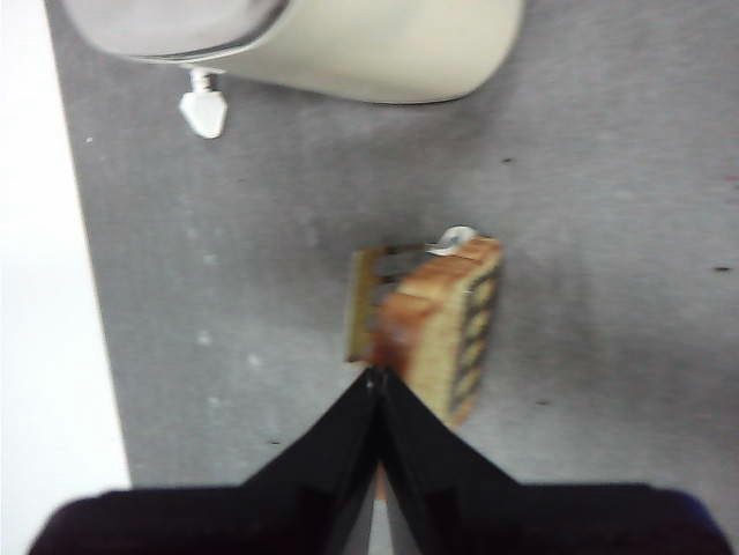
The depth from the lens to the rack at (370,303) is 12.9 in.
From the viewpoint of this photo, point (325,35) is 7.2 in away.
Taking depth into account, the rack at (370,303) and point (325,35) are 7.0 in apart.
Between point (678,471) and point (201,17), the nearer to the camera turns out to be point (201,17).
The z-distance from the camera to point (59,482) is 23.5 in.
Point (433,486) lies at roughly 3.0 in from the camera.
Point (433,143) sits 13.2 in from the camera.
